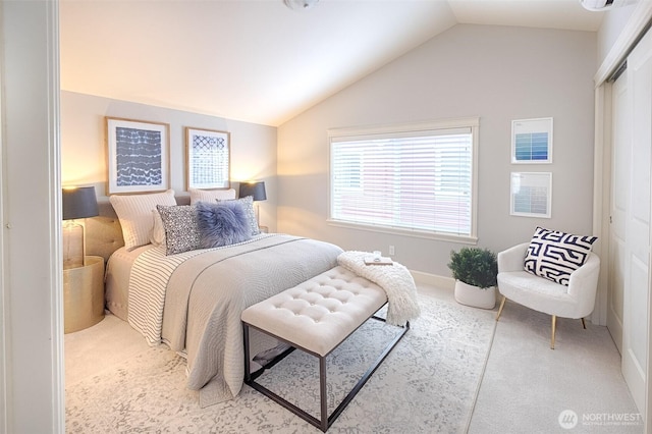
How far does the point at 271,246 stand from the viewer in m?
2.88

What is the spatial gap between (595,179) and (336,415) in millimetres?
2814

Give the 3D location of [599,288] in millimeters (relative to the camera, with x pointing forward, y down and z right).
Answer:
(2746, 612, 2330)

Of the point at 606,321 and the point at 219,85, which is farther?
the point at 219,85

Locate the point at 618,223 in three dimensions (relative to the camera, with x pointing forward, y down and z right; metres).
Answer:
(2.43, 0.05, 2.21)

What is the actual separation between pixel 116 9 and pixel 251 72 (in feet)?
4.32

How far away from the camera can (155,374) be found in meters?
2.11

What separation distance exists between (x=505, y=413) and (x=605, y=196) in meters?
2.06

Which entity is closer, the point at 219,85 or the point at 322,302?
the point at 322,302

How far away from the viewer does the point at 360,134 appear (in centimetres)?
415

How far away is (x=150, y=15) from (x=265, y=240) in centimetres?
196

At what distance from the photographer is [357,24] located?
9.83ft

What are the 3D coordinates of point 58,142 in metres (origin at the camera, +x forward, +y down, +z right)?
(0.76, -0.18, -0.63)

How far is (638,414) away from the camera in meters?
1.73

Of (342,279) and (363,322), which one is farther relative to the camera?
(342,279)

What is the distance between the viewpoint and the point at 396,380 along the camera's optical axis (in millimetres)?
2053

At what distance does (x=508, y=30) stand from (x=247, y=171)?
341 centimetres

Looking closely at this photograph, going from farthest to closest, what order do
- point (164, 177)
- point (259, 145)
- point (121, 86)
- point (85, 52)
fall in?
point (259, 145), point (164, 177), point (121, 86), point (85, 52)

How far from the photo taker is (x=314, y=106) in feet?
14.8

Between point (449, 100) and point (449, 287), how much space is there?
6.78 feet

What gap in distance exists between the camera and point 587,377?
2066 mm

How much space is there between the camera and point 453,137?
11.6ft

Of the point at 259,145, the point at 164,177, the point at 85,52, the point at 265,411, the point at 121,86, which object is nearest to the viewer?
the point at 265,411
